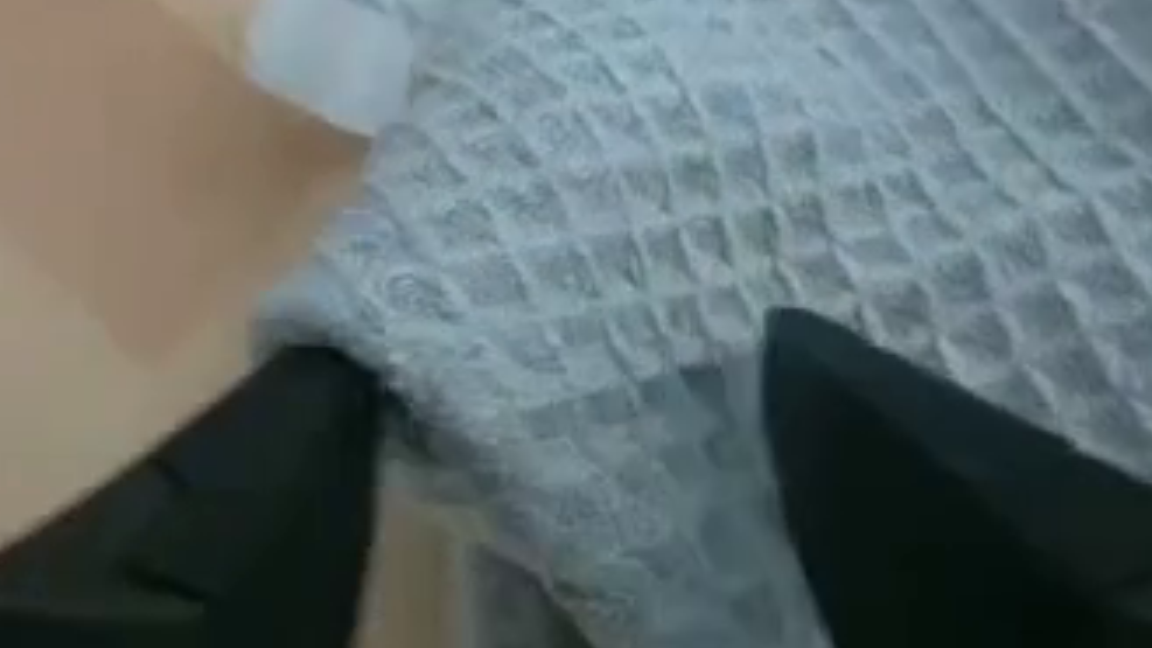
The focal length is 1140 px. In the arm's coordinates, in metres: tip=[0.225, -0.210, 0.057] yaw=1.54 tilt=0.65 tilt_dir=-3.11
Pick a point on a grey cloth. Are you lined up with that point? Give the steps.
Grey cloth: pixel (1031, 26)
Where the gripper would land if lowered vertically: (598, 362)
Offset right in the picture ≈ 0.060 m
Offset up in the picture ≈ 0.047 m
Picture right, in the arm's axes = (cos(yaw), sin(yaw)) = (cos(1.54), sin(1.54)) = (0.031, 1.000)
Picture up, in the arm's axes = (-sin(yaw), cos(yaw)) = (-1.000, 0.031)
Move = offset right × picture right + offset up × picture up = 0.060 × (0.031, 1.000) + 0.047 × (-1.000, 0.031) = (-0.045, 0.061) m
New position = tip + move = (0.225, -0.210) + (-0.045, 0.061) = (0.180, -0.149) m
Length of the move = √((-0.045)² + 0.061²) = 0.076 m
Lined up (within 0.02 m)? 0.076 ≥ 0.02, so no
